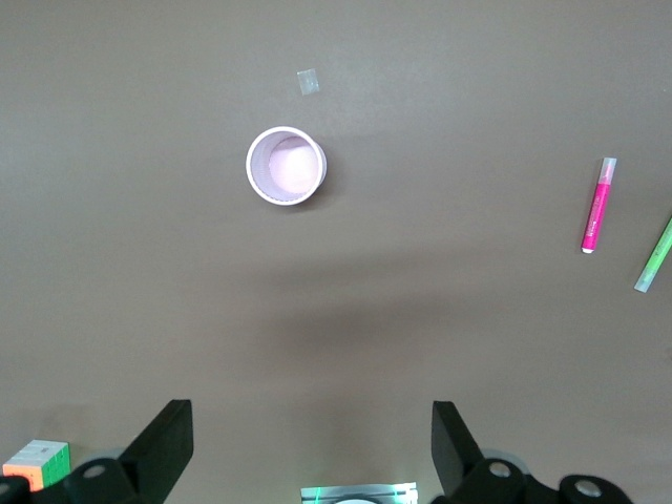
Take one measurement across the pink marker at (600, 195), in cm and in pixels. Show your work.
Actual size ≈ 12.9 cm
Edge pixels: (587, 252), (610, 158)
Size in pixels = √((610 - 587)² + (252 - 158)²) = 97 px
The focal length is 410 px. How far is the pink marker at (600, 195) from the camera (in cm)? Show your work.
Depth = focal length × actual size / size in pixels = 410 × 12.9 / 97 = 54.5 cm
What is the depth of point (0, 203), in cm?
59.8
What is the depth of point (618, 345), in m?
0.597
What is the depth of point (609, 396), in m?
0.615
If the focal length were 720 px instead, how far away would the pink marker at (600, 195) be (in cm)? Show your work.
Depth = focal length × actual size / size in pixels = 720 × 12.9 / 97 = 95.8 cm
